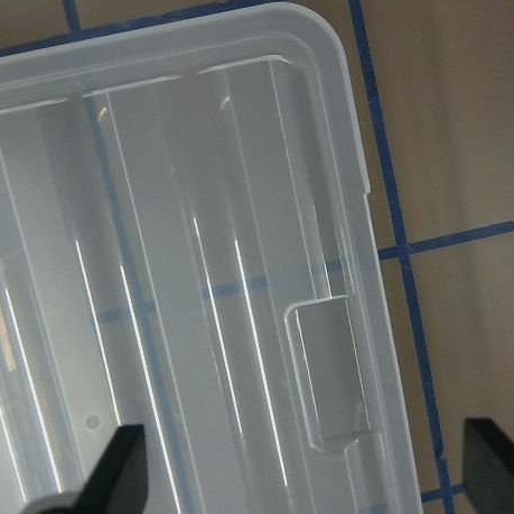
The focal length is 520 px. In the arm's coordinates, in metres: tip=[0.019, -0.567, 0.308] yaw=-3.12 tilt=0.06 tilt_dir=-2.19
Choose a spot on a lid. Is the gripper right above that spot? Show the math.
Lid: at (63, 171)
Going straight down, the gripper lands at: (266, 294)
Error right in the image ≈ -0.158 m
Error up in the image ≈ 0.107 m
Image right, in the arm's axes = (cos(yaw), sin(yaw)) = (cos(-3.12), sin(-3.12)) = (-1.000, -0.022)
Image up, in the arm's axes = (-sin(yaw), cos(yaw)) = (0.022, -1.000)
Move = error right × image right + error up × image up = -0.158 × (-1.000, -0.022) + 0.107 × (0.022, -1.000) = (0.160, -0.104) m
Goal = tip + move = (0.019, -0.567) + (0.160, -0.104) = (0.179, -0.671) m
Distance to move = √(0.160² + (-0.104)²) = 0.191 m
Lined up (within 0.02 m)? 0.191 ≥ 0.02, so no
